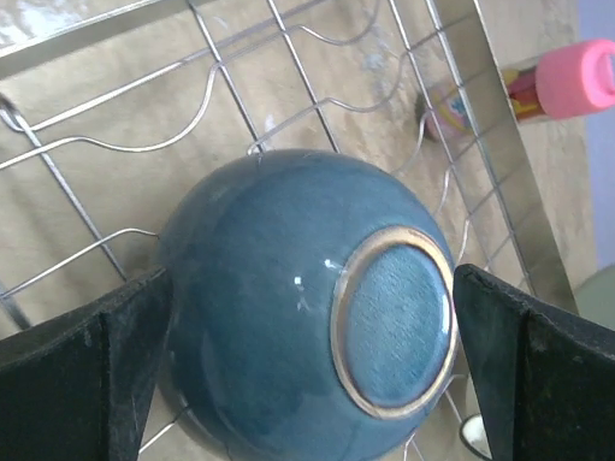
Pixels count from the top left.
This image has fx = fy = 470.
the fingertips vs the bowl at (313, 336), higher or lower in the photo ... higher
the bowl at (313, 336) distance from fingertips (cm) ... 2.3
